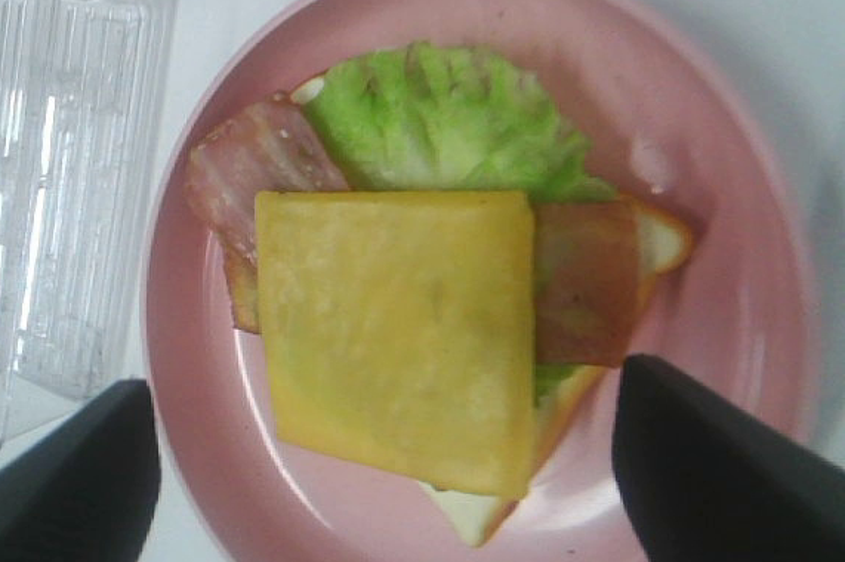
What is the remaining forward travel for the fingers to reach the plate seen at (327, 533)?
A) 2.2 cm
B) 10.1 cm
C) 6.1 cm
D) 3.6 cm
B) 10.1 cm
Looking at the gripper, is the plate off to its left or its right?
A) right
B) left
B) left
